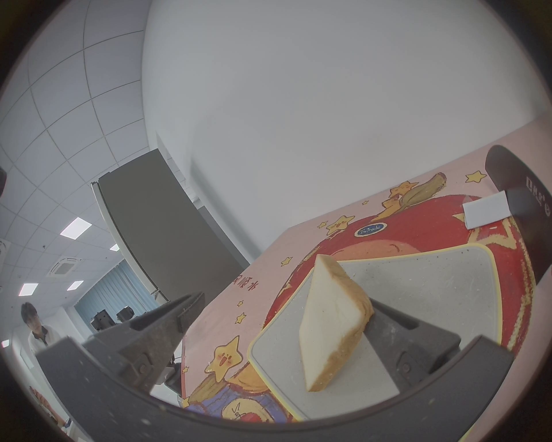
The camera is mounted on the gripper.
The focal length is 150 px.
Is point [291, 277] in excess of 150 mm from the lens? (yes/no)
yes

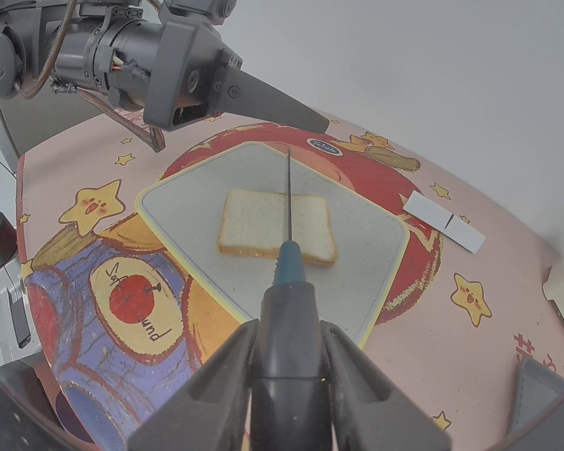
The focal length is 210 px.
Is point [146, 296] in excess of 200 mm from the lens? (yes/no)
no

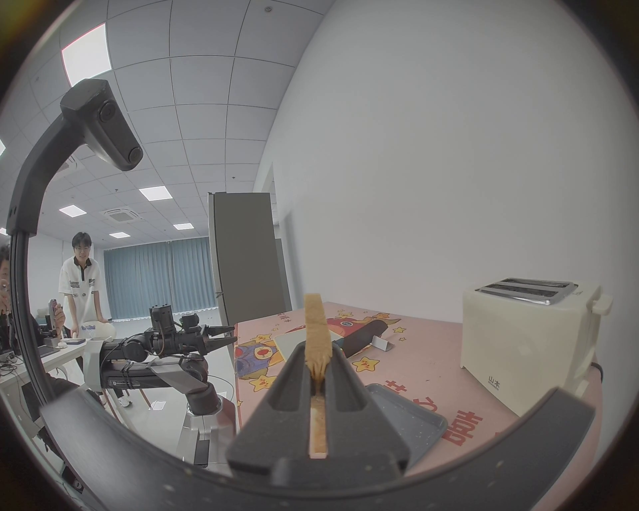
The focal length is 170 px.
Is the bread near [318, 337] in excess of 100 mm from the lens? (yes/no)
no

